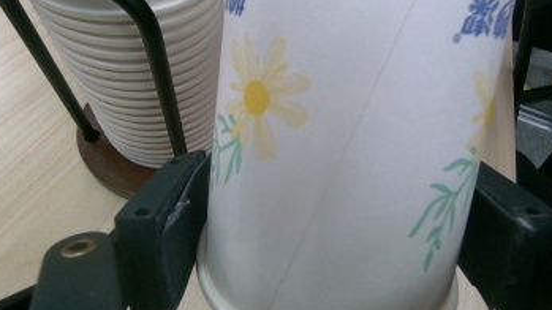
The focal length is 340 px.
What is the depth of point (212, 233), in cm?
6.8
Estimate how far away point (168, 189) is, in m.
0.07
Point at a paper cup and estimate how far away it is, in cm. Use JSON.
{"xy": [364, 43], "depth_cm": 4.5}
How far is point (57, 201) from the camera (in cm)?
18.5
